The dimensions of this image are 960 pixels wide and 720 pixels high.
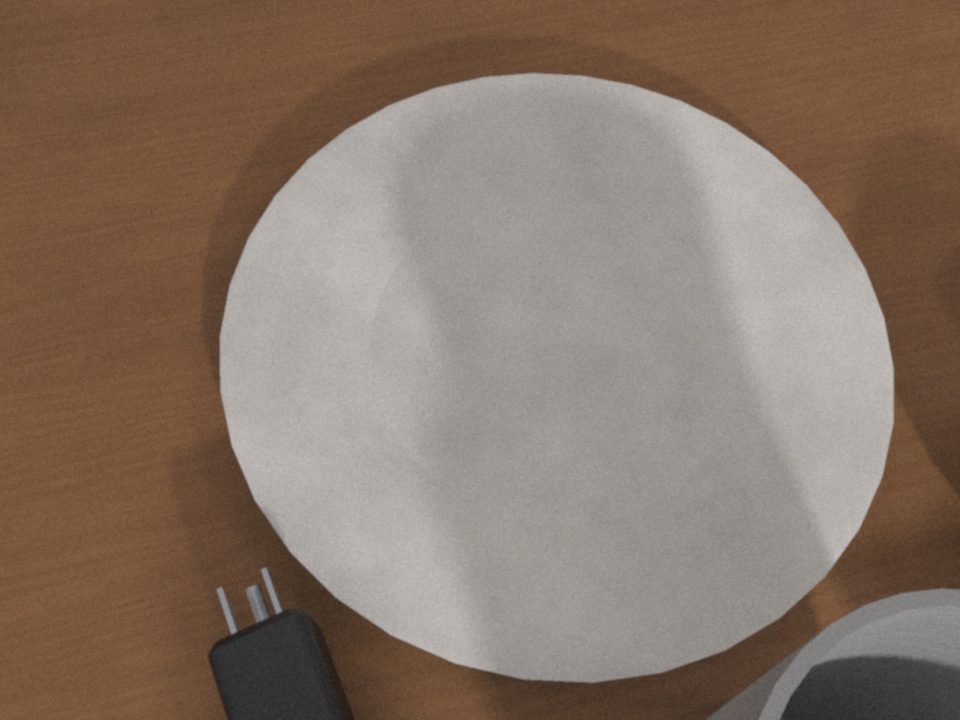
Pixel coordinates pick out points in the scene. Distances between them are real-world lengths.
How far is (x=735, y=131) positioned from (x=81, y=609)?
0.278 meters

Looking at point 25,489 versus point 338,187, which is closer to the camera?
point 25,489

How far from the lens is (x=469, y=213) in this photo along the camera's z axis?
31.8 cm

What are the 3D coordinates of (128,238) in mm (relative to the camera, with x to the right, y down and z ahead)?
(-129, -45, 313)

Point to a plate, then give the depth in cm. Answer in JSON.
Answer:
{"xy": [556, 377], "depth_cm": 29.0}

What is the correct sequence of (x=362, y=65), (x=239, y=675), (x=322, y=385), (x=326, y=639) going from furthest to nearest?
(x=362, y=65) → (x=322, y=385) → (x=326, y=639) → (x=239, y=675)

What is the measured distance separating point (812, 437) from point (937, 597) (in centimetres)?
12.5

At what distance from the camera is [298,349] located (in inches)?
11.14

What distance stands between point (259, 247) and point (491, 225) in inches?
3.31

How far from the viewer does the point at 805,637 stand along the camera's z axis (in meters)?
0.260

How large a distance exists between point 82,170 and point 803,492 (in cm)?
28.4

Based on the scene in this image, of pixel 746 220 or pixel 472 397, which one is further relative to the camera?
pixel 746 220

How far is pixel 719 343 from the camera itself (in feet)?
0.976

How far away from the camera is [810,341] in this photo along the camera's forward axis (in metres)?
0.290

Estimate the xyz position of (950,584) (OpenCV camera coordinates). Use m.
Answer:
(0.148, 0.071, 0.268)

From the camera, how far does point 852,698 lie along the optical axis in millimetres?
215

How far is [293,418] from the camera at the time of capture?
0.271 metres

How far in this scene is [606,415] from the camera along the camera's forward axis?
0.285 meters
